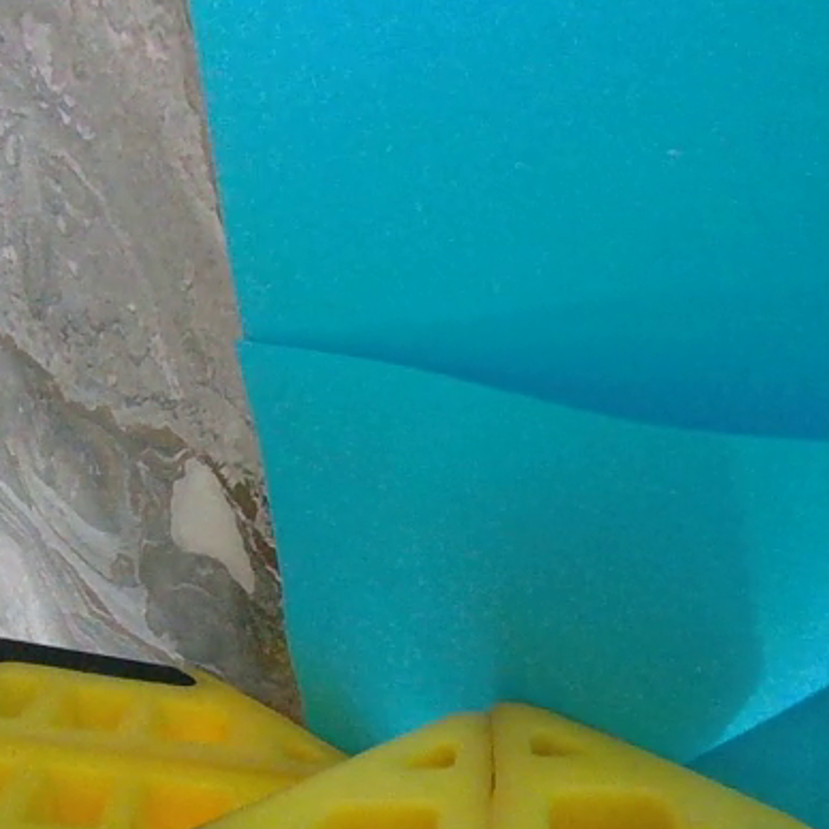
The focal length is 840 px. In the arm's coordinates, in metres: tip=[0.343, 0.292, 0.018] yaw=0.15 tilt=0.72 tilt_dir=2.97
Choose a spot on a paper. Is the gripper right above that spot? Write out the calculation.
Paper: pixel (652, 240)
Where the gripper would land: (503, 743)
Error right in the picture: about 0.019 m
Error up in the picture: about 0.056 m
Picture right, in the arm's axes = (cos(yaw), sin(yaw)) = (cos(0.15), sin(0.15)) = (0.989, 0.149)
Picture up, in the arm's axes = (-sin(yaw), cos(yaw)) = (-0.149, 0.989)
Move = error right * picture right + error up * picture up = 0.019 * (0.989, 0.149) + 0.056 * (-0.149, 0.989) = (0.010, 0.058) m
Target = tip + move = (0.343, 0.292) + (0.010, 0.058) = (0.353, 0.350) m
Length of the move = sqrt(0.010^2 + 0.058^2) = 0.059 m
Lined up (within 0.02 m)? 0.059 >= 0.02, so no
